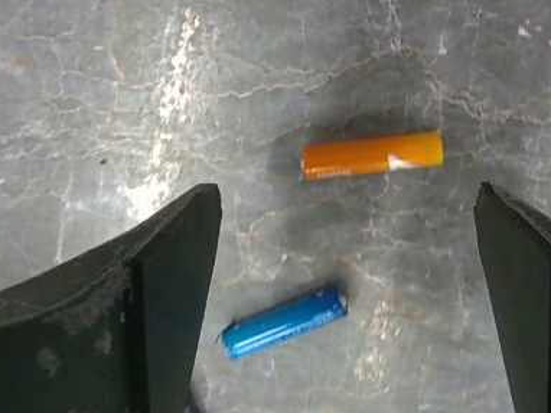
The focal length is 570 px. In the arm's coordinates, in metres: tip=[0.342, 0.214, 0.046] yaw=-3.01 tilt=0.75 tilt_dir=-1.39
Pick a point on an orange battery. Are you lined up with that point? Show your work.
Orange battery: pixel (382, 155)
Going straight down, the gripper lands at: (348, 177)
Gap right in the image ≈ 0.010 m
Gap up in the image ≈ 0.008 m
Image right, in the arm's axes = (cos(yaw), sin(yaw)) = (cos(-3.01), sin(-3.01)) = (-0.991, -0.131)
Image up, in the arm's axes = (-sin(yaw), cos(yaw)) = (0.131, -0.991)
Move = gap right · image right + gap up · image up = 0.010 · (-0.991, -0.131) + 0.008 · (0.131, -0.991) = (-0.009, -0.009) m
New position = tip + move = (0.342, 0.214) + (-0.009, -0.009) = (0.333, 0.205) m
Length of the move = √((-0.009)² + (-0.009)²) = 0.013 m
Lined up (within 0.02 m)? 0.013 < 0.02, so yes
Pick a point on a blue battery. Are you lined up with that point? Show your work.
Blue battery: pixel (313, 311)
Going straight down, the gripper lands at: (348, 177)
Gap right in the image ≈ -0.012 m
Gap up in the image ≈ -0.044 m
Image right, in the arm's axes = (cos(yaw), sin(yaw)) = (cos(-3.01), sin(-3.01)) = (-0.991, -0.131)
Image up, in the arm's axes = (-sin(yaw), cos(yaw)) = (0.131, -0.991)
Move = gap right · image right + gap up · image up = -0.012 · (-0.991, -0.131) + (-0.044) · (0.131, -0.991) = (0.006, 0.045) m
New position = tip + move = (0.342, 0.214) + (0.006, 0.045) = (0.348, 0.259) m
Length of the move = √(0.006² + 0.045²) = 0.045 m
Lined up (within 0.02 m)? 0.045 ≥ 0.02, so no
